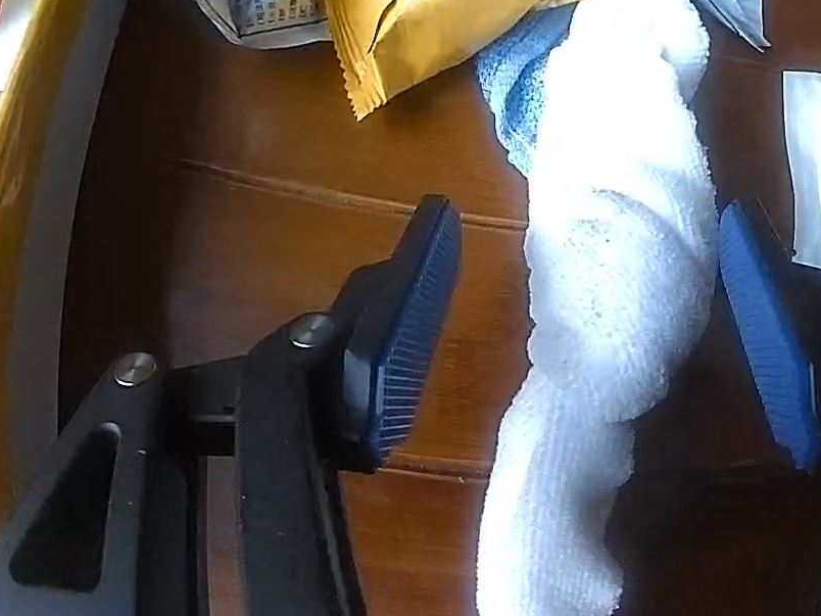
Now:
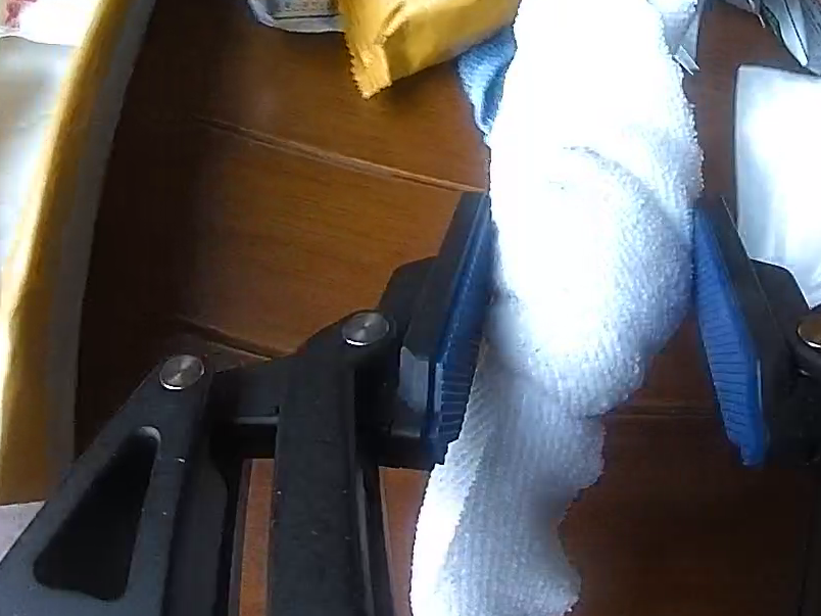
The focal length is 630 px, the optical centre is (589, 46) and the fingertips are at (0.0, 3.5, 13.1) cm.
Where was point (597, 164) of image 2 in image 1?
[622, 205]
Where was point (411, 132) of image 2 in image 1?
[420, 156]
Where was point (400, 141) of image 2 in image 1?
[407, 168]
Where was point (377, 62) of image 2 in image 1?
[371, 74]
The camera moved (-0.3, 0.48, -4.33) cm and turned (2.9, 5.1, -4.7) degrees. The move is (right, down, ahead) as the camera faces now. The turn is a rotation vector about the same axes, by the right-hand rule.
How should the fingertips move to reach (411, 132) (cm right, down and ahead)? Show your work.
Same point in image 1: (420, 156)
Lens distortion: small
With the camera's turn undone = (420, 156) rotated by (-2.9, -5.1, 4.7) degrees = (346, 176)
Shift in x = 346 - 411 = -65 px
Pixels from centre = 346 - 589 = -243 px
Depth = (focal length * move right - pixels from centre * move ahead) / shift = (630 * (-0.3) - (-243) * (-4.33)) / (-65) = (-189 - 1052.19) / (-65) = -1241.19 / (-65) = 19.1 cm
Right of the camera ≈ -5.6 cm
Down from the camera ≈ 2.7 cm
From the fingertips = (right, down, depth) - fingertips = (-5.6, 2.7, 19.1) - (0.0, 3.5, 13.1) = (-5.6, -0.8, 6.0) cm
Is that point where the fingertips would close? no
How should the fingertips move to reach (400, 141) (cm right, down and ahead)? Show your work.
Same point in image 1: (407, 168)
Lens distortion: small
With the camera's turn undone = (407, 168) rotated by (-2.9, -5.1, 4.7) degrees = (331, 187)
Shift in x = 331 - 400 = -69 px
Pixels from centre = 331 - 589 = -258 px
Depth = (focal length * move right - pixels from centre * move ahead) / shift = (630 * (-0.3) - (-258) * (-4.33)) / (-69) = (-189 - 1117.14) / (-69) = -1306.14 / (-69) = 18.9 cm
Right of the camera ≈ -5.9 cm
Down from the camera ≈ 3.0 cm
From the fingertips = (right, down, depth) - fingertips = (-5.9, 3.0, 18.9) - (0.0, 3.5, 13.1) = (-5.9, -0.5, 5.8) cm
Is that point where the fingertips would close? no
